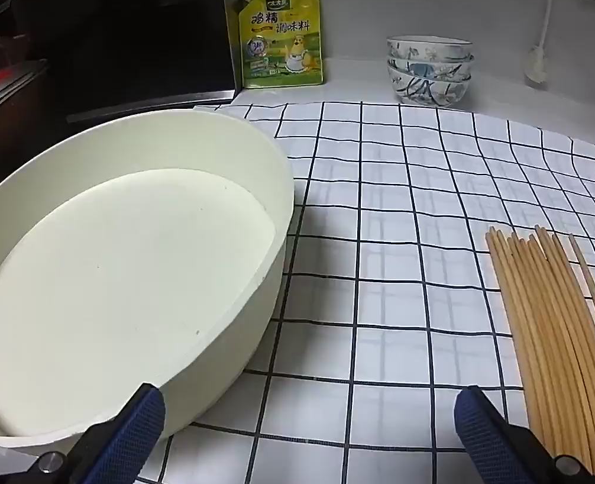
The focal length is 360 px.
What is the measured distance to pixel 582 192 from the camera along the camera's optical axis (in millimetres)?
321

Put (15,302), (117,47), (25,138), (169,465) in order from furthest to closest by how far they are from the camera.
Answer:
1. (117,47)
2. (25,138)
3. (15,302)
4. (169,465)

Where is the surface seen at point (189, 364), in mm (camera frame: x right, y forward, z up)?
(-39, 120, -43)

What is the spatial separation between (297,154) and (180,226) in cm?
15.6

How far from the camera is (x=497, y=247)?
0.258 metres

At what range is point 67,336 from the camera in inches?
7.58

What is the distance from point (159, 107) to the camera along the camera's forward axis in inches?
20.80

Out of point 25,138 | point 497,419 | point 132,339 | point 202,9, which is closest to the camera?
point 497,419

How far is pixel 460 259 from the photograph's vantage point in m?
0.255

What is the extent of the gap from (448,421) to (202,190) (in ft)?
0.805

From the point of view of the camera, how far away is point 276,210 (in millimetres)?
235

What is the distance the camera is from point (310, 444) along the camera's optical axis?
0.163 m

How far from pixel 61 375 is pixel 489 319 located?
27.5 centimetres

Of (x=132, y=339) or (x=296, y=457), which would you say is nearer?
(x=296, y=457)

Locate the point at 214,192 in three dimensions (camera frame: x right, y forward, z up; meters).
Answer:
(-0.067, 0.287, 0.041)

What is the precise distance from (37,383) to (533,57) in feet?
2.328

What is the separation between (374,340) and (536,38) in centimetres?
55.5

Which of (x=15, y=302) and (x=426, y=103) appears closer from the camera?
(x=15, y=302)

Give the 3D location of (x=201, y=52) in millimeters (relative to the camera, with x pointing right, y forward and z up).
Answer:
(-142, 474, 284)

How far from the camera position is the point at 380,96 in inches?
19.42

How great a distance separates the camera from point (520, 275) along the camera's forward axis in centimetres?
23.6

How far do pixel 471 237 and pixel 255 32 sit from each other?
0.439 meters

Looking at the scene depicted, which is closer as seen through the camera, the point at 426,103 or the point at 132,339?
the point at 132,339
